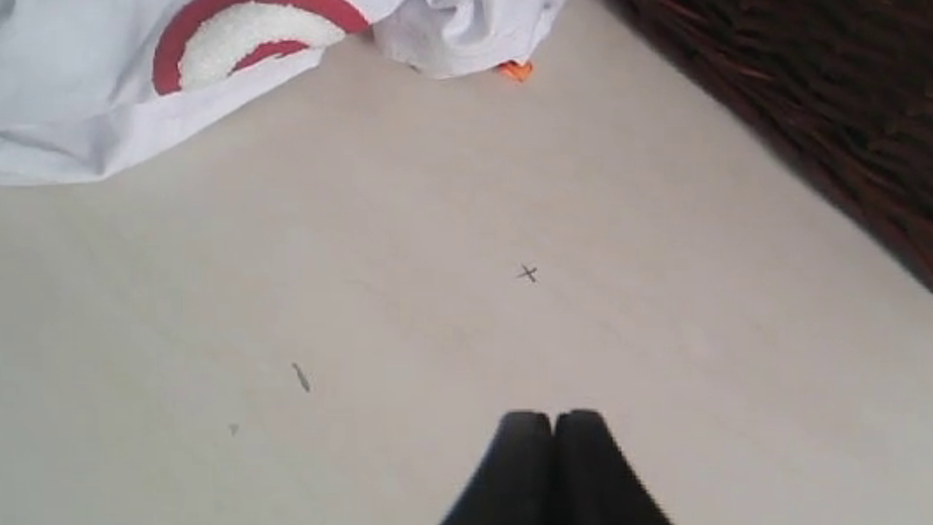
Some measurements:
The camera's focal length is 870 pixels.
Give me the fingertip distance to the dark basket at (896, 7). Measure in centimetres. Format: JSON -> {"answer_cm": 23.6}
